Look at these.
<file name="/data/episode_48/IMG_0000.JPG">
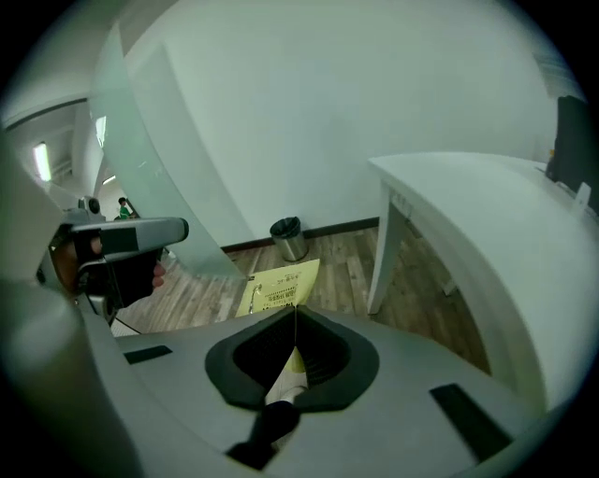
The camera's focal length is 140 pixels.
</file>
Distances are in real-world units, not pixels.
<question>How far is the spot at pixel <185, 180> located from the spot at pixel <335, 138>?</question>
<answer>128.3 cm</answer>
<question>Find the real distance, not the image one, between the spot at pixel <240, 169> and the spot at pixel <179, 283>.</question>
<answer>148.0 cm</answer>
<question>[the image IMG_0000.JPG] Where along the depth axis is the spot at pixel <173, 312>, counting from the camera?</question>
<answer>101.5 cm</answer>
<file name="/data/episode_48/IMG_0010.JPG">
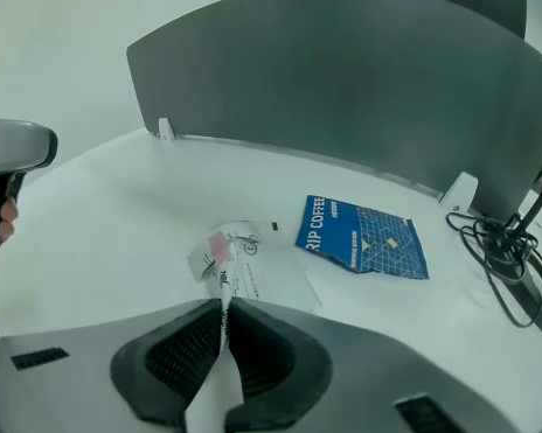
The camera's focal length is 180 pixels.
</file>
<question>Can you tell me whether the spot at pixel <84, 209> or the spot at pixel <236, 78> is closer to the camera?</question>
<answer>the spot at pixel <84, 209></answer>
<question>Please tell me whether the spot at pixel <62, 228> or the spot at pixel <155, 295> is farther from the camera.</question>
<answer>the spot at pixel <62, 228></answer>
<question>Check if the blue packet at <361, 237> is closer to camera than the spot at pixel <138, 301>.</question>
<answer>no</answer>
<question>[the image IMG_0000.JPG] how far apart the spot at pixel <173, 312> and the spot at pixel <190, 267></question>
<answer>50.8 cm</answer>
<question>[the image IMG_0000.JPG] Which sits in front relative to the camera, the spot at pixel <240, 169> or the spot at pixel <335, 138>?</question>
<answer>the spot at pixel <335, 138></answer>
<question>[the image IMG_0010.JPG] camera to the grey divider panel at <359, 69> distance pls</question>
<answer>17.9 cm</answer>
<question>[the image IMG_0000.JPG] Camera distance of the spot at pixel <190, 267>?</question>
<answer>129.4 cm</answer>
